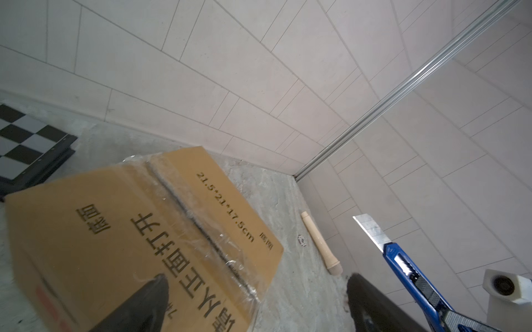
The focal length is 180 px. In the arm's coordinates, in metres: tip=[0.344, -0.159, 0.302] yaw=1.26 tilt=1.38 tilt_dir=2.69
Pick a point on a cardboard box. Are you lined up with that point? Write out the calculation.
Cardboard box: at (141, 243)
Going straight down, the gripper lands: below the image
Gap right in the image ≈ -0.051 m
Gap up in the image ≈ 0.056 m
Image right, in the arm's axes = (cos(yaw), sin(yaw)) = (cos(1.26), sin(1.26)) = (0.306, 0.952)
Image up, in the arm's axes = (-sin(yaw), cos(yaw)) = (-0.952, 0.306)
Move = gap right × image right + gap up × image up = -0.051 × (0.306, 0.952) + 0.056 × (-0.952, 0.306) = (-0.069, -0.031) m
Target = tip + move = (0.344, -0.159) + (-0.069, -0.031) = (0.275, -0.190) m
Length of the move = √((-0.069)² + (-0.031)²) = 0.076 m
Lined up (within 0.02 m)? 0.076 ≥ 0.02, so no
